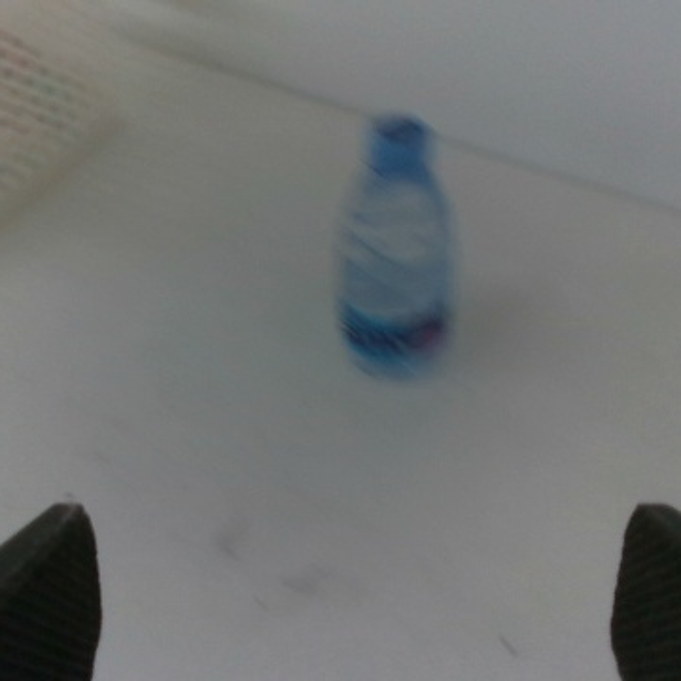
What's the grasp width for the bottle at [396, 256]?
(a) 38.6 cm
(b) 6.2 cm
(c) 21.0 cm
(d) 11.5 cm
b
